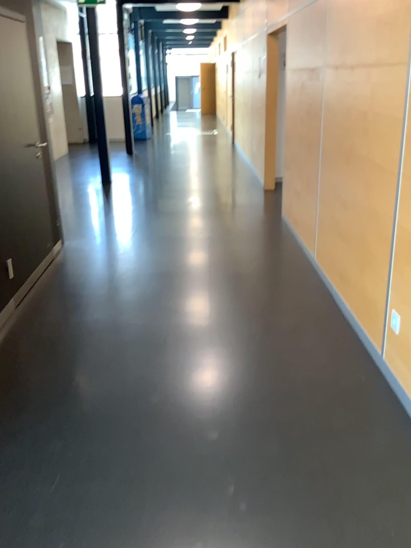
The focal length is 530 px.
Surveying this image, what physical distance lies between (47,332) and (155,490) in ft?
5.34

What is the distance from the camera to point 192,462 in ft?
7.44

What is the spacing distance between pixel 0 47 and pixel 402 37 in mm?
2467

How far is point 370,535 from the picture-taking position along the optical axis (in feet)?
6.22

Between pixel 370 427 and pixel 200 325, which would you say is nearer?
pixel 370 427

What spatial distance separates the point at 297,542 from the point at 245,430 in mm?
644

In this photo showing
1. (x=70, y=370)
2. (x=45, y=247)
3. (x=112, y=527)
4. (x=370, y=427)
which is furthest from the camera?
(x=45, y=247)

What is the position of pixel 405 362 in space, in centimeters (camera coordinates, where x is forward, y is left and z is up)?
(251, -95, -42)

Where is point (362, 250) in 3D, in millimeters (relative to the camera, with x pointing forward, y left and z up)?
(3078, -919, 139)

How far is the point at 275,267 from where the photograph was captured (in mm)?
4511

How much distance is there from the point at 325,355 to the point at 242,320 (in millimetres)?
672

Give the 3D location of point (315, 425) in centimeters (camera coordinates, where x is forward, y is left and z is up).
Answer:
(249, -51, -70)

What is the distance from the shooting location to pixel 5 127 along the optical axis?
347 centimetres

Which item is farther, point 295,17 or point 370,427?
point 295,17

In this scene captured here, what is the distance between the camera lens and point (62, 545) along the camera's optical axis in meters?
1.89

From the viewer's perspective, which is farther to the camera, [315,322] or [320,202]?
[320,202]

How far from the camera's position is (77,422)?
2.54 m

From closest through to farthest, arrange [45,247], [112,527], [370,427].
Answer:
[112,527] < [370,427] < [45,247]

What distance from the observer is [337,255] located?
144 inches

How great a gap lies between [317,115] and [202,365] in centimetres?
221

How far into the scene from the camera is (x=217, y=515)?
6.56ft

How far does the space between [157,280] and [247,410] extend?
6.11 ft

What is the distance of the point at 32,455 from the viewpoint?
234 cm
